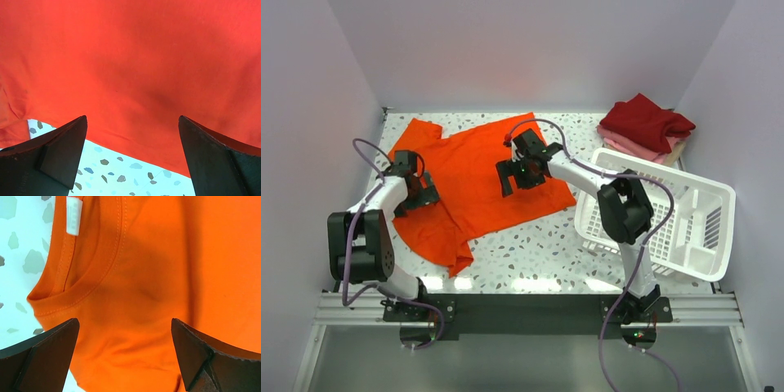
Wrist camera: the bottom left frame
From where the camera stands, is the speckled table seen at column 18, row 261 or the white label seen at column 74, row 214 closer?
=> The white label.
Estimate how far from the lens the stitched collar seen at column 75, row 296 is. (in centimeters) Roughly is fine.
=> ~16 cm.
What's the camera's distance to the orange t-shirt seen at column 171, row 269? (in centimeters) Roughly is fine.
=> ~16 cm.
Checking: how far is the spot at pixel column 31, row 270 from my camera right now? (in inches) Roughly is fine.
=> ~6 in.
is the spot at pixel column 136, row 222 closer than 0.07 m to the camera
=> No.
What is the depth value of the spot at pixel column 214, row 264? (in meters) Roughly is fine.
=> ~0.15 m.
